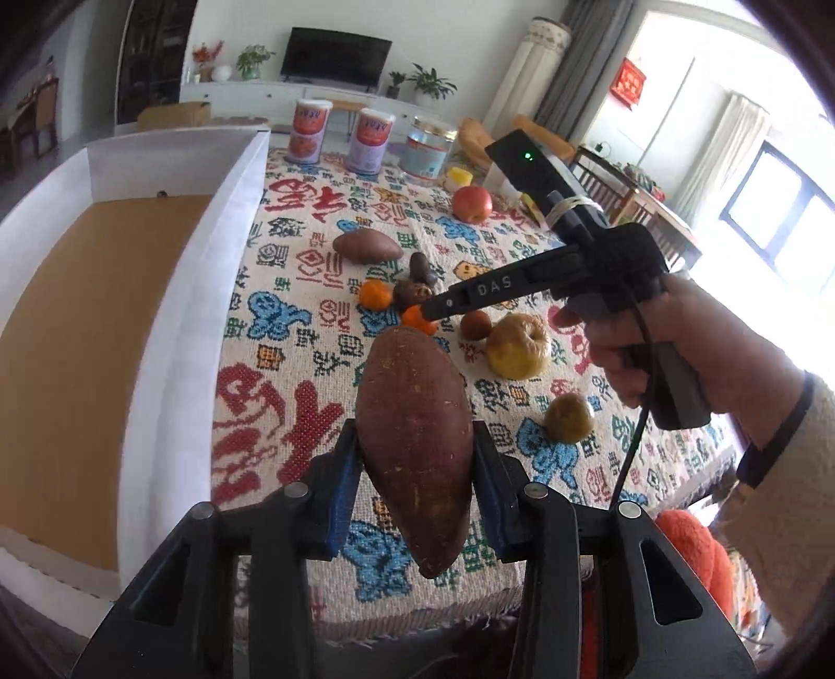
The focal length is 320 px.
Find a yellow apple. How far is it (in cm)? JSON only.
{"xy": [518, 346], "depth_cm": 27.5}
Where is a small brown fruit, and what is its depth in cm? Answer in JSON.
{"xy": [570, 418], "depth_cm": 25.5}
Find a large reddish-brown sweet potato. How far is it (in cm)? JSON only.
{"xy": [415, 444], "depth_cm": 9.5}
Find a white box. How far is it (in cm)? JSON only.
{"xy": [157, 335], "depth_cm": 11.4}
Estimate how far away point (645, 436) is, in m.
0.33
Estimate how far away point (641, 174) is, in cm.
180.5
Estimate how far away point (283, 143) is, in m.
1.84
